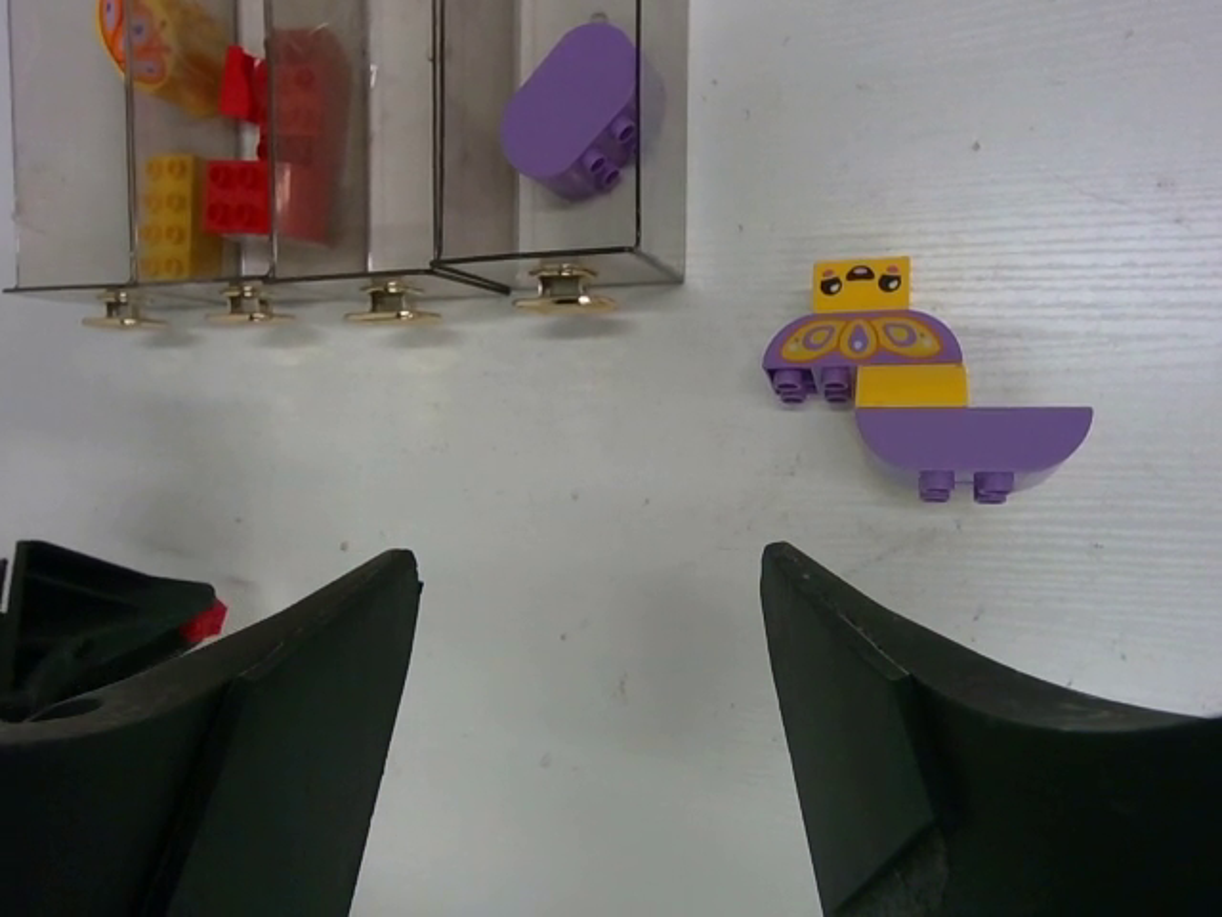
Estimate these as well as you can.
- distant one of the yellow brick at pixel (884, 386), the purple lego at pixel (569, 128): purple lego
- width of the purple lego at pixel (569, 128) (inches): 2
